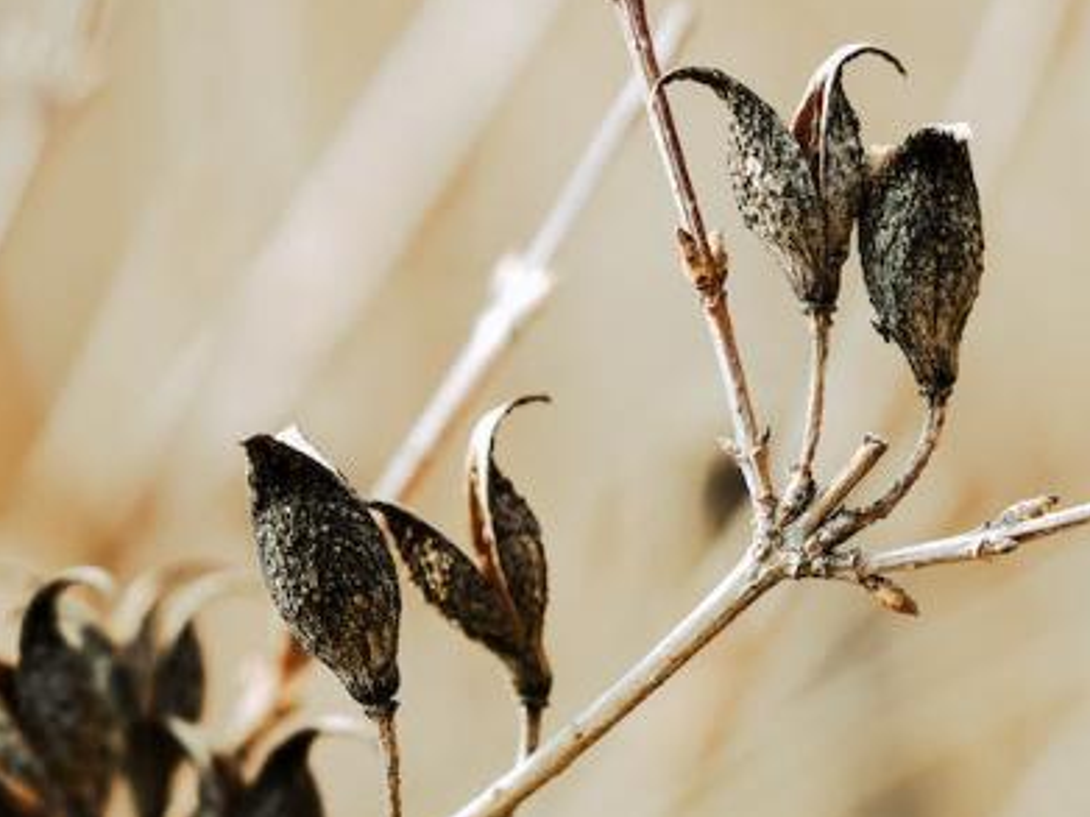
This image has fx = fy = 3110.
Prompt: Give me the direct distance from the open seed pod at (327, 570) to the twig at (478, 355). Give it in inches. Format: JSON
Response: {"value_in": 1.8}

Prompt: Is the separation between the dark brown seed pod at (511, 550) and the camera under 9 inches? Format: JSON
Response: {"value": true}

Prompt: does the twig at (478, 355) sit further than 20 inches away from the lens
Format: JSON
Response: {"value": false}

